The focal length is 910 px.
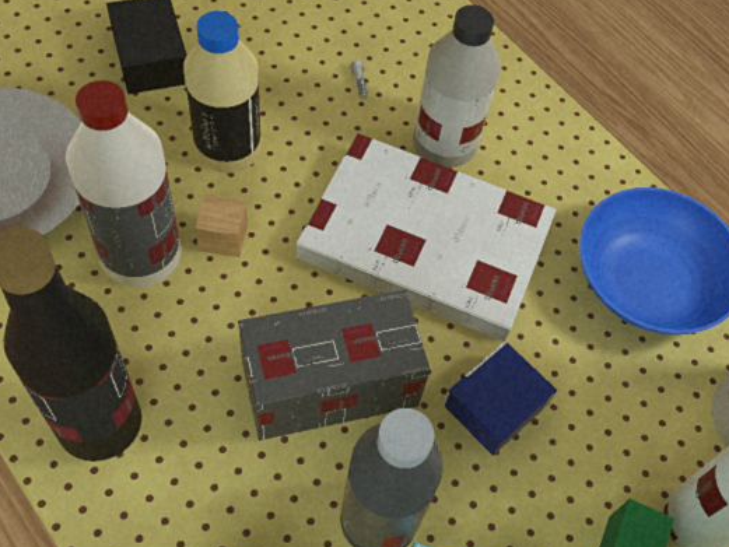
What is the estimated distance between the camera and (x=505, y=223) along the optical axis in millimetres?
745

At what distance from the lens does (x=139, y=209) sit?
0.630 metres

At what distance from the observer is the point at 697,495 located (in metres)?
0.592

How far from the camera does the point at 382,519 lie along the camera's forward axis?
0.541 m

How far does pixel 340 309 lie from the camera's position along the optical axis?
640 mm

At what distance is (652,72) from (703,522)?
5.804ft

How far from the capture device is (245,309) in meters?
0.711

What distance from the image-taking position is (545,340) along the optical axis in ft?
2.353

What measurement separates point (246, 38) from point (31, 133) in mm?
213

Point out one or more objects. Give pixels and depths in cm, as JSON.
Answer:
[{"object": "book", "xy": [427, 235], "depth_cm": 73.3}, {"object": "bottle", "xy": [123, 188], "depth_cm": 60.6}, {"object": "box", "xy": [332, 363], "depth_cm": 61.8}, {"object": "block", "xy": [221, 225], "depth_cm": 70.9}]

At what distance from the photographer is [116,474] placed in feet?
2.094

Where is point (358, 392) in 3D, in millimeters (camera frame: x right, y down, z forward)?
(-4, 82, 625)

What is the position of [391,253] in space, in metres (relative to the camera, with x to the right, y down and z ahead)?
(0.021, -0.015, 0.721)

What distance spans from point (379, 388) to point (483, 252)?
6.40 inches
